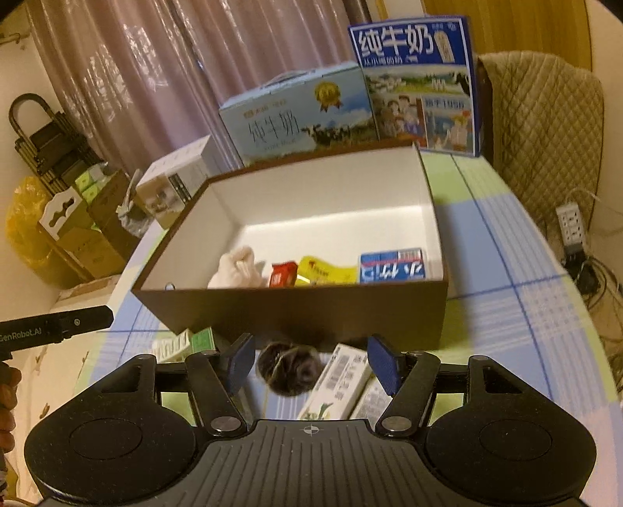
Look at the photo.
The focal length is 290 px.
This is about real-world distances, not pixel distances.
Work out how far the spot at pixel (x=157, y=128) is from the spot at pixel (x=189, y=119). It's about 0.214 metres.
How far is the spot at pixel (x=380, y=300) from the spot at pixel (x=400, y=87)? It's about 0.453 metres.
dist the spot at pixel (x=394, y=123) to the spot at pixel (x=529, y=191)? They're about 0.412 metres apart.
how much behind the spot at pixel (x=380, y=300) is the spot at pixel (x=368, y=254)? 0.127 metres behind.
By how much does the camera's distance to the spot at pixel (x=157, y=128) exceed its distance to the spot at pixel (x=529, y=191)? Just about 0.778 metres.
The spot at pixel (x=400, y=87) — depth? About 0.459 metres from the camera.
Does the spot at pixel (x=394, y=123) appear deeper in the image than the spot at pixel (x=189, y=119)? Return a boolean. false
